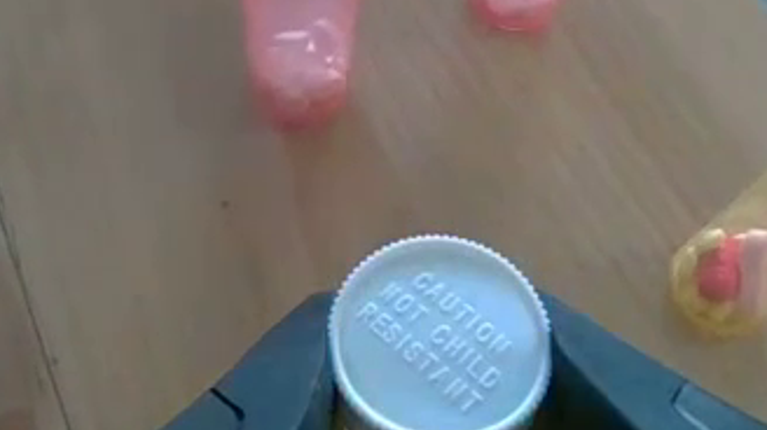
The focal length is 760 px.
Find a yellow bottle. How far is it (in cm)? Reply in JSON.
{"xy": [433, 384], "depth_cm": 8.6}
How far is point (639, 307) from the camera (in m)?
0.165
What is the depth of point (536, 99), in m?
0.187
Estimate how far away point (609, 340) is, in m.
0.088
